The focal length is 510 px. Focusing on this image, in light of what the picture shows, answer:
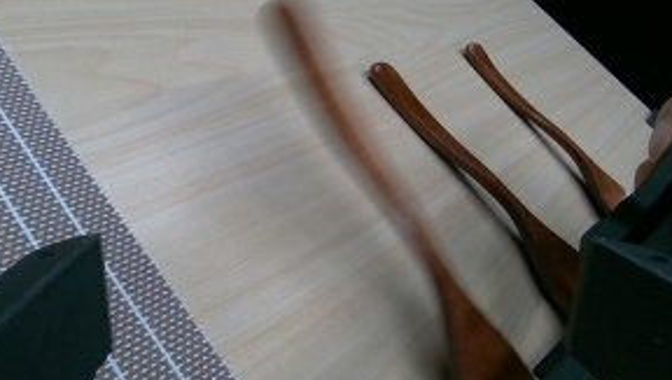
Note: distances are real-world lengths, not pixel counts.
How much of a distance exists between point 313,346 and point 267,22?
17.0cm

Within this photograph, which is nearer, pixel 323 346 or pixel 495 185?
pixel 323 346

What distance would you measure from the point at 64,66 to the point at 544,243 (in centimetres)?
21.3

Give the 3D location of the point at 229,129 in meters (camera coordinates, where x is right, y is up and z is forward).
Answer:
(-0.042, 0.023, 0.196)

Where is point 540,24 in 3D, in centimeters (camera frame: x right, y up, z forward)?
(18.8, 15.3, 49.6)

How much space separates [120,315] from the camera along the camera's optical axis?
0.13 meters

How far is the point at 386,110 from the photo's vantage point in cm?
26.2

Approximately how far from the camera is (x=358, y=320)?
0.17 metres

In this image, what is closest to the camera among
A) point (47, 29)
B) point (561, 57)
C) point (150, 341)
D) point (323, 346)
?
point (150, 341)

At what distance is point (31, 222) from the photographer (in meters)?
0.13

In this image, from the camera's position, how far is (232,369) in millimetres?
137

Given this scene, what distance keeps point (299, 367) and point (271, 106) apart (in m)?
0.12

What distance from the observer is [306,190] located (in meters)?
0.20

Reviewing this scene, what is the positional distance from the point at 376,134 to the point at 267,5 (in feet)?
0.30

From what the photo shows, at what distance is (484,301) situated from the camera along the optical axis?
210 millimetres

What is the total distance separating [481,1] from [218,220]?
14.52 inches

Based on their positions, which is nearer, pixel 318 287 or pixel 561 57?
pixel 318 287

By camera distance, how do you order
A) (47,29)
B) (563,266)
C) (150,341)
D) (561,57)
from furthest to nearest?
(561,57) → (563,266) → (47,29) → (150,341)

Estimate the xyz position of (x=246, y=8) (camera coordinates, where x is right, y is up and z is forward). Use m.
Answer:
(-0.045, 0.090, 0.256)

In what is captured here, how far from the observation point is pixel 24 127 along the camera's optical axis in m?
0.15

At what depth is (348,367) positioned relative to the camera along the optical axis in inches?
6.19

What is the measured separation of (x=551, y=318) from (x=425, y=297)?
69 mm
